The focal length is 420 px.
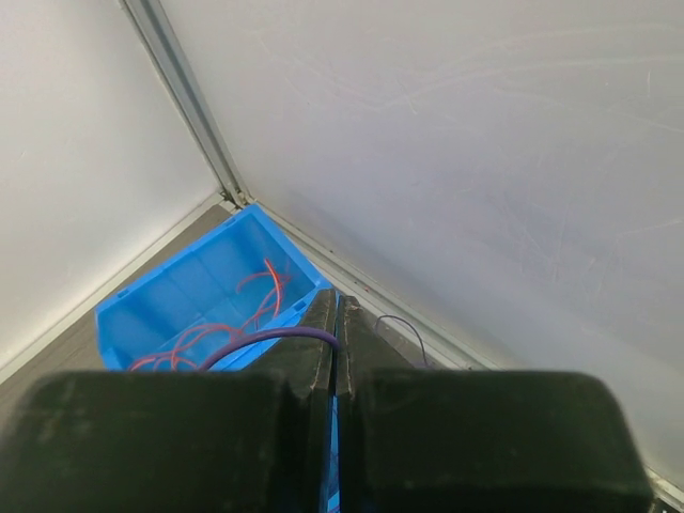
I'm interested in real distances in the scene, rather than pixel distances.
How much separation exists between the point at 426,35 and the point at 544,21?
0.072m

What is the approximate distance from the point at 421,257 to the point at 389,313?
12.6 centimetres

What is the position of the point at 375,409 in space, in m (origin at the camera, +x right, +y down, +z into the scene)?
(0.003, 0.012, 0.033)

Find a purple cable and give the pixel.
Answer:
(267, 337)

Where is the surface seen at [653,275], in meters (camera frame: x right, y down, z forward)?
(0.192, 0.012, 0.257)

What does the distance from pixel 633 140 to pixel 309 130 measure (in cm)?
29.0

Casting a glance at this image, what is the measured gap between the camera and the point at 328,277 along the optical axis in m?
0.589

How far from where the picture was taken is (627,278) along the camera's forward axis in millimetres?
273

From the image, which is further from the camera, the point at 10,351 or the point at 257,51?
the point at 10,351

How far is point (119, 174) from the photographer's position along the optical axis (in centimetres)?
54.6

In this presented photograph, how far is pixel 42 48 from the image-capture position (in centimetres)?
42.0

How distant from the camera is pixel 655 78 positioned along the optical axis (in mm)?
183

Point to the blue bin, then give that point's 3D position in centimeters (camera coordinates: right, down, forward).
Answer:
(203, 289), at (-16.9, 4.0, 50.4)

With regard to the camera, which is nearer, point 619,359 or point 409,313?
point 619,359

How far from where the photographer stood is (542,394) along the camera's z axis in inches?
1.32

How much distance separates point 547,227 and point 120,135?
50.0 cm

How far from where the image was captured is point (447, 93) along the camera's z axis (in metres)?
0.270

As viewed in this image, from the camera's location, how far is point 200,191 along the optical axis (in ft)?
2.172

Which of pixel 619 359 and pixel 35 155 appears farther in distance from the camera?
pixel 35 155
